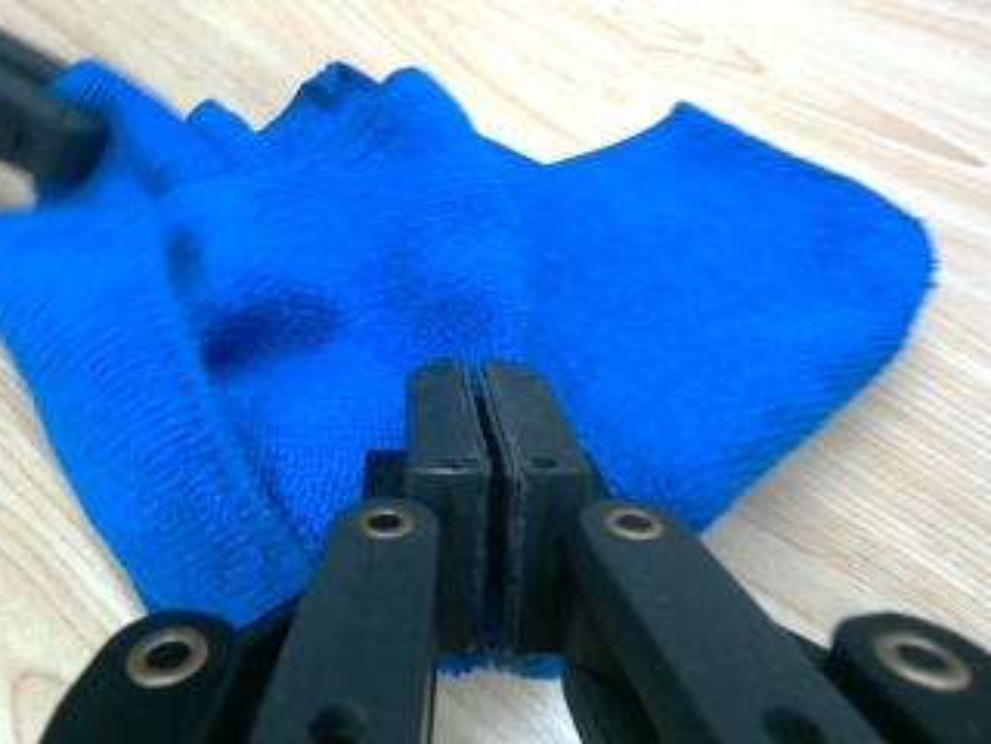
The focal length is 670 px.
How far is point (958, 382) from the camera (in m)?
0.164
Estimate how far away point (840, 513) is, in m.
0.148
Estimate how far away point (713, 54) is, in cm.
23.8
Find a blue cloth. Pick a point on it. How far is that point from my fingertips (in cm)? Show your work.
Where the fingertips would meet: pixel (466, 423), depth ≈ 11.2 cm
Blue cloth: pixel (221, 289), depth ≈ 16.2 cm
Ahead = object depth - fingertip depth = 16.2 - 11.2 = 5.0 cm
Right of the fingertips ≈ -5.5 cm
Down from the fingertips ≈ -2.8 cm
Distance = √(ahead² + right² + down²) = √(5.0² + (-5.5)² + (-2.8)²) = 7.9 cm
